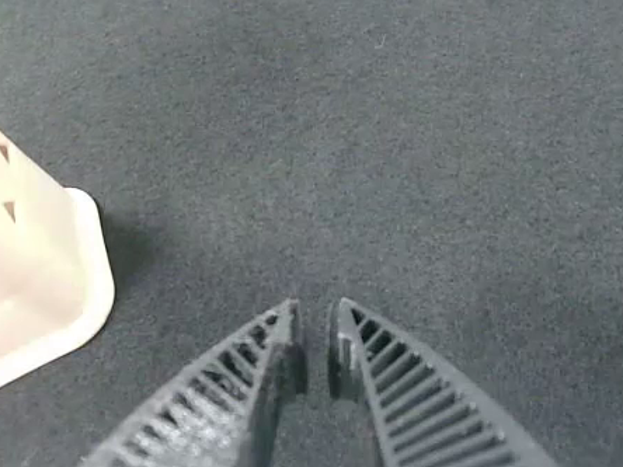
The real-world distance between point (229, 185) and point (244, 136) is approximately 2.1 cm.
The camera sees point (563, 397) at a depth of 15.9 cm.
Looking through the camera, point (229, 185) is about 22.8 cm away.
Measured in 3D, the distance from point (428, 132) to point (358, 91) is 3.4 cm.
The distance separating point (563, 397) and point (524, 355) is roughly 1.4 cm.
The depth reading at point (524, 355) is 16.7 cm.
